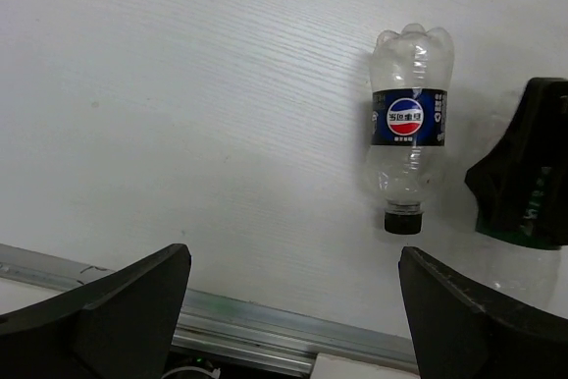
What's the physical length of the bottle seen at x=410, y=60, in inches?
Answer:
It's about 6.8 in long.
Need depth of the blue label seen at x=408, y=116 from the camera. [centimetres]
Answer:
It's roughly 27.4 cm from the lens.
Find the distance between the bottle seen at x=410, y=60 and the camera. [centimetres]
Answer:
27.5 cm, roughly.
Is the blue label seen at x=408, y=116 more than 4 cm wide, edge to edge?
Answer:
Yes.
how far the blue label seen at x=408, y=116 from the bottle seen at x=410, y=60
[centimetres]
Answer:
Just about 4.0 cm.
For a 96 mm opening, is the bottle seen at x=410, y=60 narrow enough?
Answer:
Yes.
